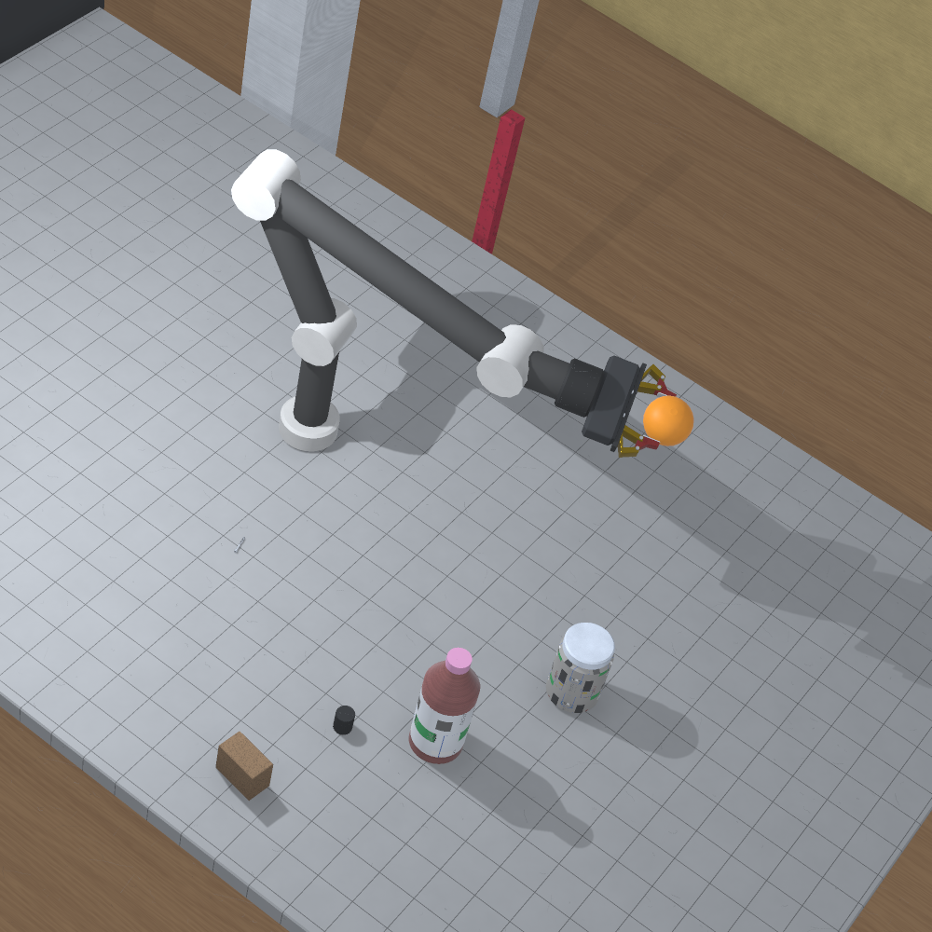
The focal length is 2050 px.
please estimate depth for the box located at (244, 765)
(Unit: m)
=> 2.42 m
What is the depth value of the cap located at (344, 719)? (Unit: m)
=> 2.51 m
The bottle located at (445, 708) or pixel (290, 134), farther from camera?
=> pixel (290, 134)
What is the distance between the box located at (244, 765) and the jar located at (581, 667), measured point to point? (Unit: m)
=> 0.44 m
Is pixel (226, 750) nearer the camera than pixel (6, 47), or is it the reverse?
=> pixel (226, 750)
distance camera the jar located at (581, 667)
(Unit: m)
=> 2.54 m
How far does pixel (329, 355) lie from the point of view of this shot? (Unit: m)
=> 2.68 m
Guess how far pixel (333, 746) is from the lens. (Unit: m)
=> 2.52 m
